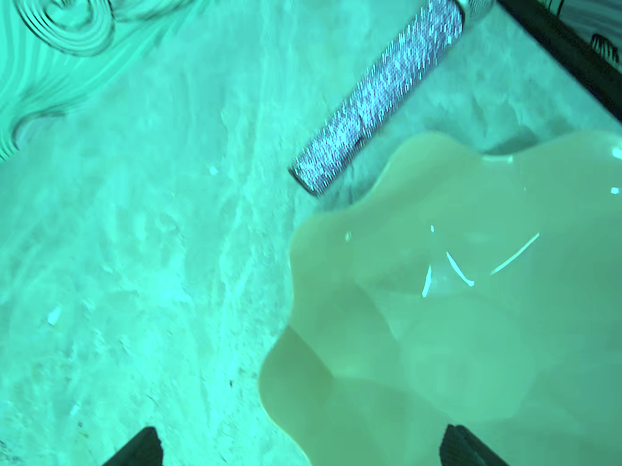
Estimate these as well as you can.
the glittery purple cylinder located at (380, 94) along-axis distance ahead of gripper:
22.8 cm
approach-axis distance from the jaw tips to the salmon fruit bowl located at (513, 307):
11.8 cm
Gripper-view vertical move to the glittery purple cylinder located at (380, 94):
up
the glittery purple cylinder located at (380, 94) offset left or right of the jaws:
right: 7.0 cm
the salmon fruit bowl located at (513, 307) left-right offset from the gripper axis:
right: 15.2 cm
